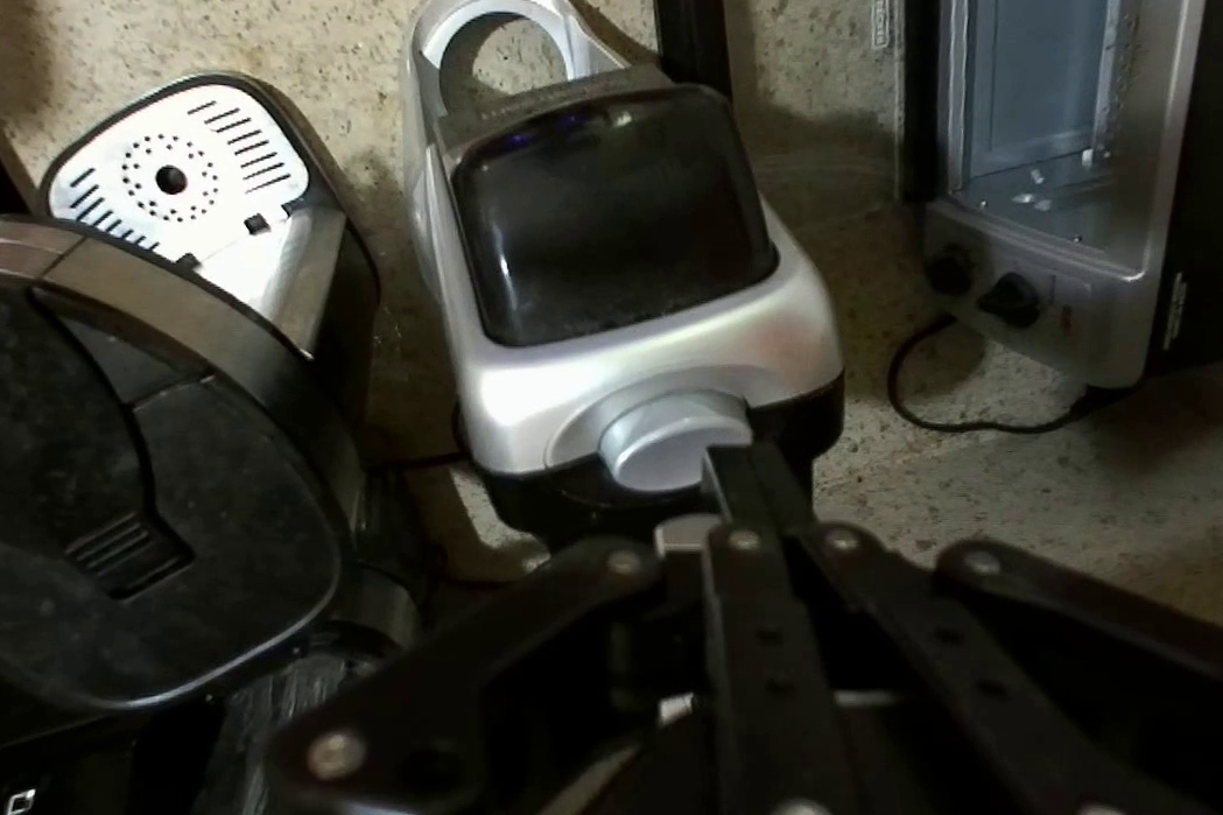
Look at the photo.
Side to side, the width of the silver button seen at <677, 441> is about 0.025m.
In this image, the depth of the silver button seen at <677, 441> is roughly 0.219m.
The longest measurement of the silver button seen at <677, 441> is around 0.038m.
